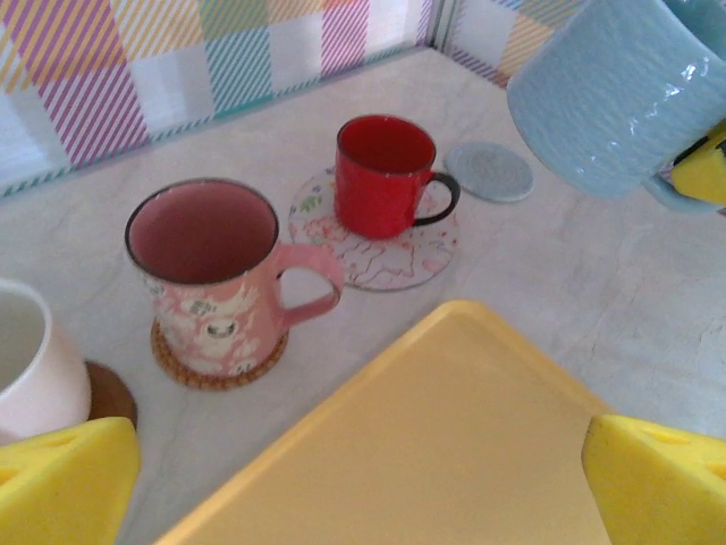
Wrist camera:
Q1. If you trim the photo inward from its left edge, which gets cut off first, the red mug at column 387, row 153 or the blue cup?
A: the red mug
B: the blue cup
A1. A

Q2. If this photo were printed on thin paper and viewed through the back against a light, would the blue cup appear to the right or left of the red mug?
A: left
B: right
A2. A

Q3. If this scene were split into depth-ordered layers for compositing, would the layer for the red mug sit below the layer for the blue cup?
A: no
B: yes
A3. B

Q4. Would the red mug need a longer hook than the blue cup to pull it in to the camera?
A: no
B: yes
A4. B

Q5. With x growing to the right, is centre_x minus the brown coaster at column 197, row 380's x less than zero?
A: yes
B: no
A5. B

